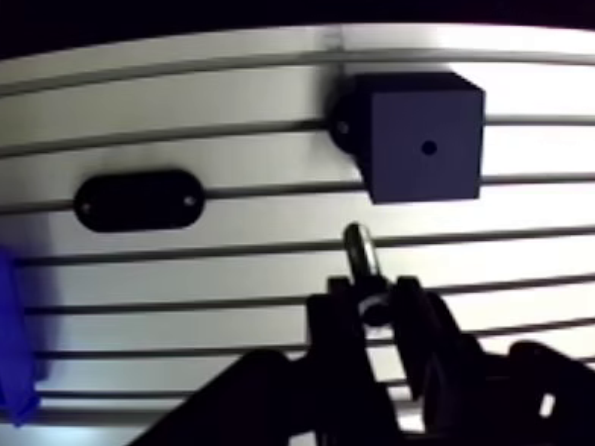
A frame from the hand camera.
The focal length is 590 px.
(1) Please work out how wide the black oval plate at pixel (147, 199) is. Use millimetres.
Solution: About 43mm, judging by the image.
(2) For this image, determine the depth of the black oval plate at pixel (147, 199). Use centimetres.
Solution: The camera is 43.4cm from the black oval plate at pixel (147, 199).
